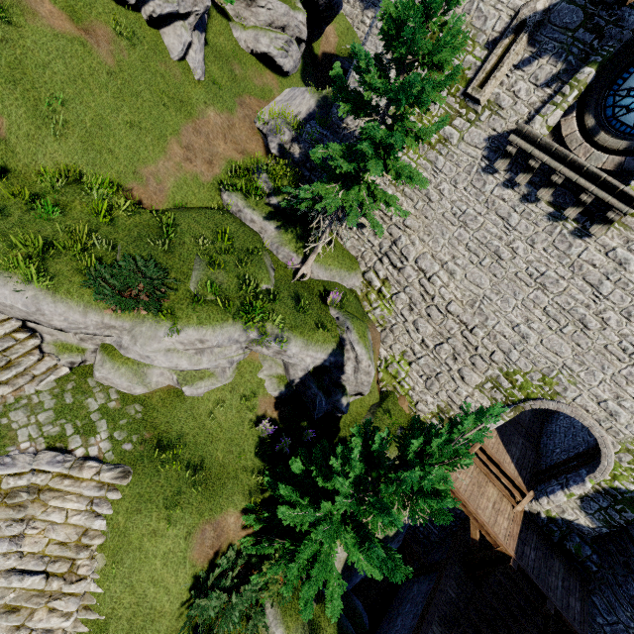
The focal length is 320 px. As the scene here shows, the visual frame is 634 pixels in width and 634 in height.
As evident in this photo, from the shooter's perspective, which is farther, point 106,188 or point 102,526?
point 106,188

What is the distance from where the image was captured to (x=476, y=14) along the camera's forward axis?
10.5 m

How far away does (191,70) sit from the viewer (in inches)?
553

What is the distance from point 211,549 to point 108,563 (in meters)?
2.44

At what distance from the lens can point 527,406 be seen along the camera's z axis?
11984mm

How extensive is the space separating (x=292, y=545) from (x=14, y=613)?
620 cm

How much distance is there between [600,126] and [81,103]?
54.9ft

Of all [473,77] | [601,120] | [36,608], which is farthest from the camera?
[473,77]

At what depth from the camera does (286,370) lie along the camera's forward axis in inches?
448

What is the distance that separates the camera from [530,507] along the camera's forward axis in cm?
1257

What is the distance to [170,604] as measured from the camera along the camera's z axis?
26.6 ft

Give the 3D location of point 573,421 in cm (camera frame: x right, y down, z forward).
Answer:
(1287, 525, 1594)

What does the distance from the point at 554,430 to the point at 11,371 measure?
22573 millimetres

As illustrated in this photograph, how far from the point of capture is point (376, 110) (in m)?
9.84

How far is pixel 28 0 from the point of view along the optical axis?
982 cm

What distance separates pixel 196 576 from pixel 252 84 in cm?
2156

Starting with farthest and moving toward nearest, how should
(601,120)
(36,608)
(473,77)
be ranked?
(473,77) > (601,120) > (36,608)

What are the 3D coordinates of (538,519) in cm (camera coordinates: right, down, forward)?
(860, 787, 1231)

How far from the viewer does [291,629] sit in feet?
28.3

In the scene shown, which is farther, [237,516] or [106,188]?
[106,188]

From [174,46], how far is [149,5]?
4.39ft

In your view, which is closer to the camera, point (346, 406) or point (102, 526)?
point (102, 526)

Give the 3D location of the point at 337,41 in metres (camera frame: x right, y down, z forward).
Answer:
(1.57, -21.39, 24.58)
